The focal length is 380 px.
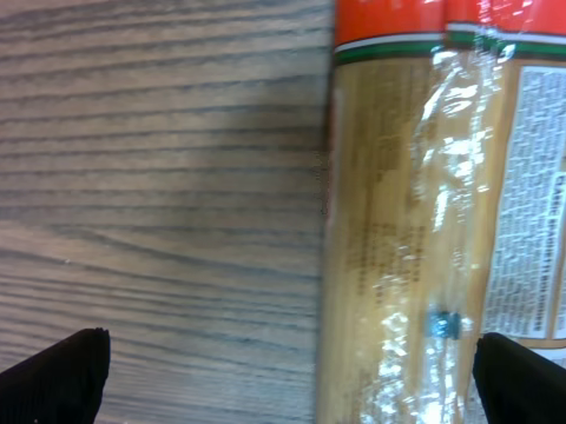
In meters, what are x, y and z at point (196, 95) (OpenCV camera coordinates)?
(-0.031, -0.042, 0.138)

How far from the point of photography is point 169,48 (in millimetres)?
136

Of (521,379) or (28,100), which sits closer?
(521,379)

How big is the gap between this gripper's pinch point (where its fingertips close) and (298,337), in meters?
0.058

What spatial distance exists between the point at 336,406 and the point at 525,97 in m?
0.109

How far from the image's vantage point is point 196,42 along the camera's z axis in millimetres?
134

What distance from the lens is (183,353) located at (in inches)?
6.21

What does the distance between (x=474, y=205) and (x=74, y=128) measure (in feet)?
0.459

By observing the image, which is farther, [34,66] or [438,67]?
[34,66]

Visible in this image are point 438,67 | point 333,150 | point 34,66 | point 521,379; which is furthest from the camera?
point 34,66

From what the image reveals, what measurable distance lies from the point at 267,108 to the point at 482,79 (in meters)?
0.070

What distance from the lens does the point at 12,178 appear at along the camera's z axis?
0.151m

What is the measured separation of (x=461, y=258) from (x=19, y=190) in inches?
6.37

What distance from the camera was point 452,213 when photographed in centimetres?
10.2

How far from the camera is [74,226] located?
152mm

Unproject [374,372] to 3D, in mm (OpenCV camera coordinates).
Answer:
(29, 50, 118)

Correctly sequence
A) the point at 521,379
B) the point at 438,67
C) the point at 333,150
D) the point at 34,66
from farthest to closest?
1. the point at 34,66
2. the point at 333,150
3. the point at 438,67
4. the point at 521,379

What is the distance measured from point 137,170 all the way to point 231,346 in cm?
7.9

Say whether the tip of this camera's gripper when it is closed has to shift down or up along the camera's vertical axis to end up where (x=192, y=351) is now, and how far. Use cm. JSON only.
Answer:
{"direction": "down", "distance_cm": 2.3}

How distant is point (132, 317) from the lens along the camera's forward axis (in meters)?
0.157

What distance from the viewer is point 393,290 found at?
0.112 m

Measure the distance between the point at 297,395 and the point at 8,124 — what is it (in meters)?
0.155

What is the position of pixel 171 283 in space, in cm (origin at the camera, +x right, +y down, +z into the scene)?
(-4.4, 2.8, 15.2)

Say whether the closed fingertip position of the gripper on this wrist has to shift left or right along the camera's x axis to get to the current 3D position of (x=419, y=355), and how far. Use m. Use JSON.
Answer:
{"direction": "right", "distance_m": 0.038}

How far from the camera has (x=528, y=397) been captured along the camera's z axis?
72mm

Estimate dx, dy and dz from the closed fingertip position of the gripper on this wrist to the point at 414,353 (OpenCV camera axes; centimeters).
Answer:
(3.7, 0.8, 1.9)

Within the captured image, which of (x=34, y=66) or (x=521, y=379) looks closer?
(x=521, y=379)
